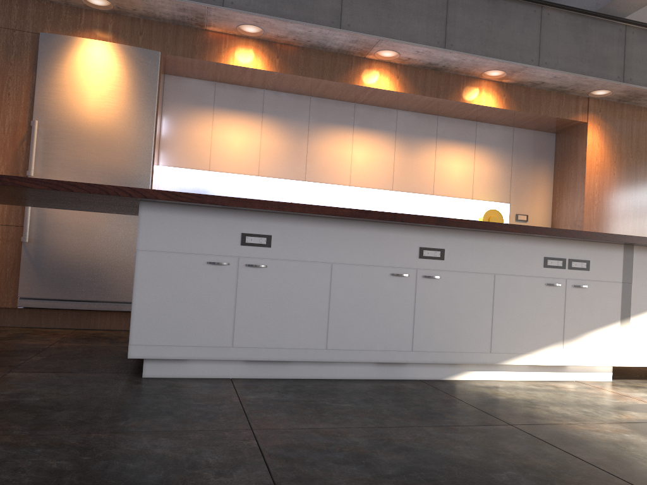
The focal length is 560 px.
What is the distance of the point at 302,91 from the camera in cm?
572

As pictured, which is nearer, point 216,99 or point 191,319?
point 191,319

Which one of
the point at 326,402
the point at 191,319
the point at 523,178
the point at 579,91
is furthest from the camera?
the point at 523,178

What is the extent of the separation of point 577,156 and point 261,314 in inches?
185

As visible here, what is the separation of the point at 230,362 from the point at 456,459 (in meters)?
1.52

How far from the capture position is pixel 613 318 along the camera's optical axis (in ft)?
12.0

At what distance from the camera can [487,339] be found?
3.40 m

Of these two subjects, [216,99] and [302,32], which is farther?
[216,99]

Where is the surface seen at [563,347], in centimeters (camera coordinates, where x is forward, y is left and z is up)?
(356, -138, -59)

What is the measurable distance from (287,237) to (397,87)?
3040 mm

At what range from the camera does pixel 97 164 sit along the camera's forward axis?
15.4 ft

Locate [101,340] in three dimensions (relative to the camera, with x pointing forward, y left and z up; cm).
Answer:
(413, 181, -63)

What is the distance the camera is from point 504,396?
9.79 ft

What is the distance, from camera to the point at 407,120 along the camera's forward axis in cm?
615

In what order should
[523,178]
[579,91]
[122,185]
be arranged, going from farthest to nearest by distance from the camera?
[523,178] → [579,91] → [122,185]

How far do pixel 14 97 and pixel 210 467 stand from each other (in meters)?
4.19

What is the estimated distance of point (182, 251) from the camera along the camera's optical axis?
2.91m

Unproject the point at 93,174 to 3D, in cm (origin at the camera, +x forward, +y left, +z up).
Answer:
(468, 213, 67)

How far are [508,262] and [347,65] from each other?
9.43 feet

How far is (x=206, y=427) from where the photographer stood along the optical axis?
207cm

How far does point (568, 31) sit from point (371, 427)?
4866 millimetres

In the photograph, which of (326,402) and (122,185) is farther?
(122,185)

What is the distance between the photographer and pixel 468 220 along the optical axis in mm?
3249
